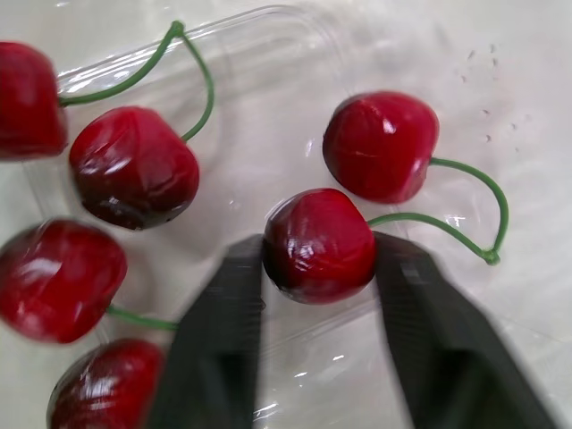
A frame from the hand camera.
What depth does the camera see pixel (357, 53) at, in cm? 12.1 centimeters
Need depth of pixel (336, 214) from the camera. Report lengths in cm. 8.8 centimeters
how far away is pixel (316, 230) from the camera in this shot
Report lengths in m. 0.085 meters
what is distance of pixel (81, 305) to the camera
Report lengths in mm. 87 millimeters
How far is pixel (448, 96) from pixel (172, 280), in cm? 11.2 centimeters
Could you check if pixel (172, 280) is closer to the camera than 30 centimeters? yes
